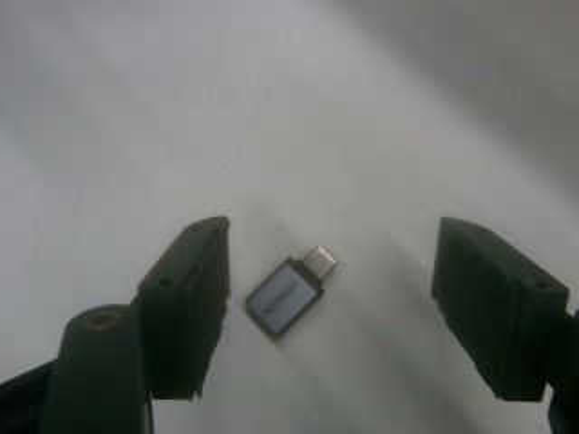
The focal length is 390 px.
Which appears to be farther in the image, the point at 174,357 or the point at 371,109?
the point at 371,109

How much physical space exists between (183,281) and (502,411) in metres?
0.10

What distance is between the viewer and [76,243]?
12.5 cm

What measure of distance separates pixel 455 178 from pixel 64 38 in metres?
0.15

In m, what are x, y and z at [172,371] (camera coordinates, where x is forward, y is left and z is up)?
(0.065, 0.019, -0.026)

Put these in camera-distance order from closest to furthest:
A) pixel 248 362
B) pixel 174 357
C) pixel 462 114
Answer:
pixel 174 357, pixel 248 362, pixel 462 114

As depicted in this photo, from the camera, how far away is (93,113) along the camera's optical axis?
0.14 metres

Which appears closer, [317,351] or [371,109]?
[317,351]

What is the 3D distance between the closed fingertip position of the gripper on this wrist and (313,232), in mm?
12

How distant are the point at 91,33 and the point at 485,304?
16.3 centimetres

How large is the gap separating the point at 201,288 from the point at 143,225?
2.48 inches

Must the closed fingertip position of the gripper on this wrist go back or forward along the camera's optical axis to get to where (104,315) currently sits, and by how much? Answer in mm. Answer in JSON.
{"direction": "back", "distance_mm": 50}

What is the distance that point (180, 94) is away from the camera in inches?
5.55

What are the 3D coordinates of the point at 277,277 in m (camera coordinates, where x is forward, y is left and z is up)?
(0.113, 0.003, -0.017)

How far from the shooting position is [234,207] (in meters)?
0.13

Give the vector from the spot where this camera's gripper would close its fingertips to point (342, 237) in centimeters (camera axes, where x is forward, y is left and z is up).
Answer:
(1.0, -0.6, 0.0)

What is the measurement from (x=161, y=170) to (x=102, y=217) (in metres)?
0.02

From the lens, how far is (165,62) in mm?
146

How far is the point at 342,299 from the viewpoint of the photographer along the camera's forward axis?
0.382 feet

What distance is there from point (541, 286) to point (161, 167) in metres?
0.11

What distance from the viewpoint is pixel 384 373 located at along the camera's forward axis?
10.9cm

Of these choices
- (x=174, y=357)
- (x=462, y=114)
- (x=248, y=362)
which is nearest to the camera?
(x=174, y=357)

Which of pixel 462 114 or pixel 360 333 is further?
pixel 462 114

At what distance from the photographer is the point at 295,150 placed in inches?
5.21

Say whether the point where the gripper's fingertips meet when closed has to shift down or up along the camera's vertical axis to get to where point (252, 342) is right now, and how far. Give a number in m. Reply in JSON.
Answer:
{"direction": "down", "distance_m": 0.030}

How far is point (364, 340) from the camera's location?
0.11m

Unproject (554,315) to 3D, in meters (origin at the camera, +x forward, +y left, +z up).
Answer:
(0.064, -0.044, -0.016)
